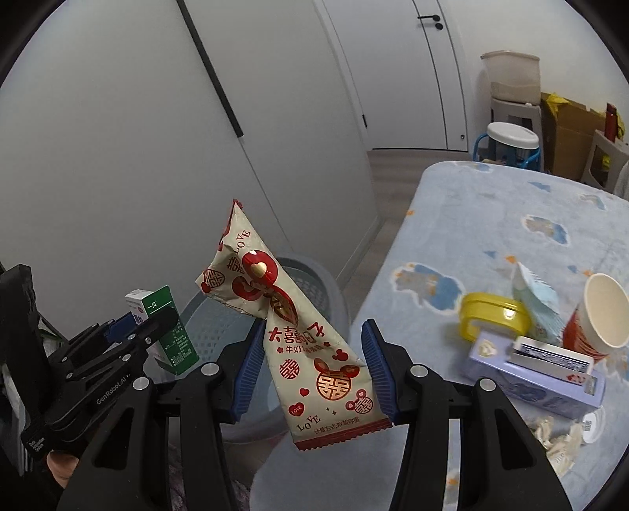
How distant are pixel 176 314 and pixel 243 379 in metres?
0.128

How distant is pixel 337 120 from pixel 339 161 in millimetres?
143

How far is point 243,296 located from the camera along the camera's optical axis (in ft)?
0.360

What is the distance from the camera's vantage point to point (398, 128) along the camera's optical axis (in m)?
1.524

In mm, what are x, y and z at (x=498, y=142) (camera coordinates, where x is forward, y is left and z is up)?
(733, -809, 532)

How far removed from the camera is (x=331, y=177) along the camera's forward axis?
722 mm

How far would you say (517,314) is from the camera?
131 mm

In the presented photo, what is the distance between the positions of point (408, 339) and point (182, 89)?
526mm

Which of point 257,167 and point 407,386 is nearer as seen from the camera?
point 407,386

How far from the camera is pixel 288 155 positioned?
0.561 meters

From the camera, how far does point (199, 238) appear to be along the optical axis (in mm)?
427

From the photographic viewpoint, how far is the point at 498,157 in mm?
797

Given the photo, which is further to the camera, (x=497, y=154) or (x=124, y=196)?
(x=497, y=154)

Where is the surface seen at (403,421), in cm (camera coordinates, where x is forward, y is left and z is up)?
(6.1, -2.8, -5.0)

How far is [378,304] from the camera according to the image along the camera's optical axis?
25.9cm

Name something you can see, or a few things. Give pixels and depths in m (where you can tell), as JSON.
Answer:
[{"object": "blue-clothed table", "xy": [491, 220], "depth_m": 0.285}, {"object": "purple box", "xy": [539, 381]}, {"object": "paper cup", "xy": [602, 315]}, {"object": "bin", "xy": [315, 283]}, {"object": "yellow lid", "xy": [491, 315], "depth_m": 0.144}, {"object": "blue wrapper", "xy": [539, 303]}]

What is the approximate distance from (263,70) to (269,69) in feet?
0.072

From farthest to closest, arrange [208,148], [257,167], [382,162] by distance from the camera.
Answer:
[382,162] > [257,167] > [208,148]
